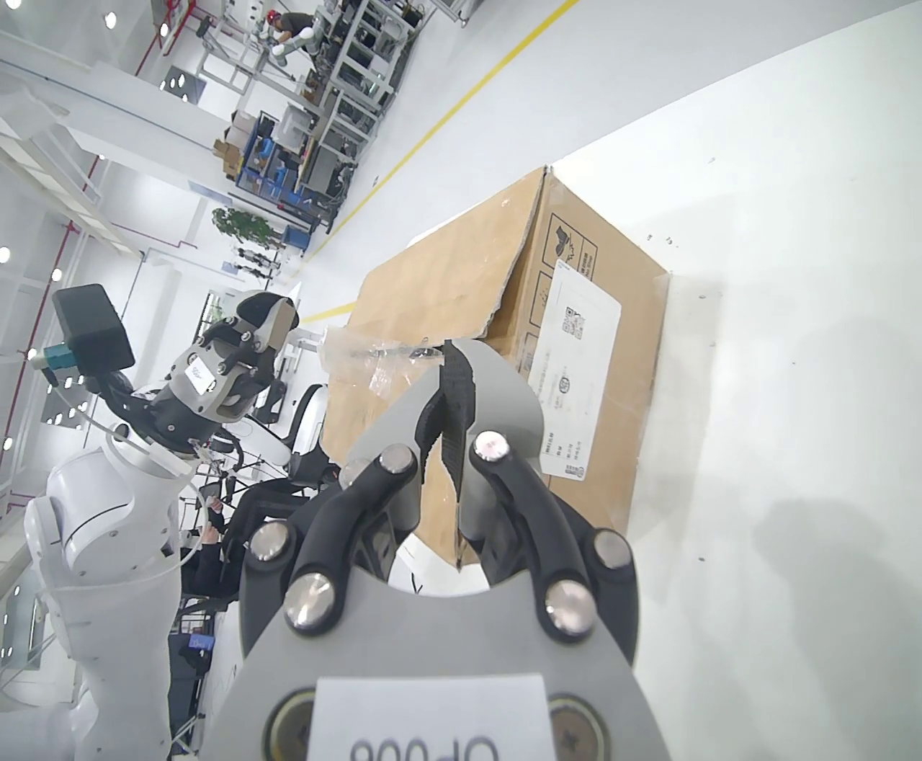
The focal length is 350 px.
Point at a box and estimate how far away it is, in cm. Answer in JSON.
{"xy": [485, 276], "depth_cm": 20.8}
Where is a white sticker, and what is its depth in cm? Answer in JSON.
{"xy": [199, 376], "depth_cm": 28.7}
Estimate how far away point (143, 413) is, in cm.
27.5
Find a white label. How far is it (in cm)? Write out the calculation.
Position in the image: (567, 373)
Endpoints: (546, 474), (589, 280)
Apparent span = √((589 − 546)² + (474 − 280)²) = 199 px
True span ≈ 12.5 cm
Distance from the camera = focal length × true span ÷ apparent span = 350 × 12.5 ÷ 199 = 22.0 cm
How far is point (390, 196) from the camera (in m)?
3.173
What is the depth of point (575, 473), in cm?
22.2
